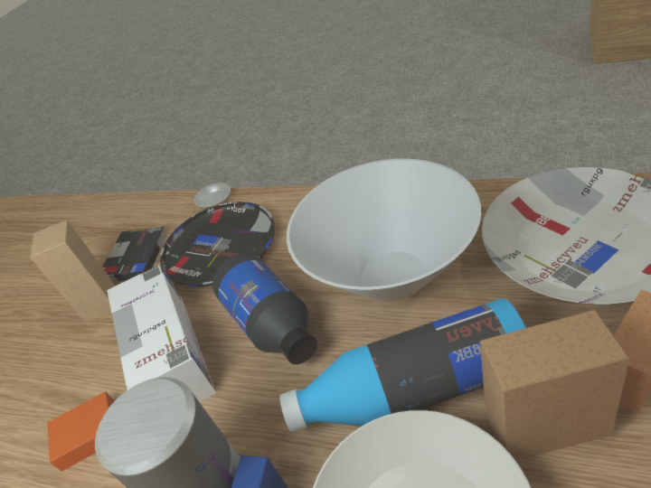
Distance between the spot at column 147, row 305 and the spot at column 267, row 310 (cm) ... 12.6
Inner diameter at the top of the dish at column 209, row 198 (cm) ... 4.7
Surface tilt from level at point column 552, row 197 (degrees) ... 30
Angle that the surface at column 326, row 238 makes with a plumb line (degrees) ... 35
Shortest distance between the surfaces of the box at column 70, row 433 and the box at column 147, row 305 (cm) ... 3.1
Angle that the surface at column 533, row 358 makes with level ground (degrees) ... 0
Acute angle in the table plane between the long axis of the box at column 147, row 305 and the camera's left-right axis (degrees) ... 65
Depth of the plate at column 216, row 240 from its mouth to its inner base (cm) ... 1.1
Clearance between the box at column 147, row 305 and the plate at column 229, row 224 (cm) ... 1.0
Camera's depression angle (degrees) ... 41
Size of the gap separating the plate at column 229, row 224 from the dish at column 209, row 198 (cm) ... 0.6
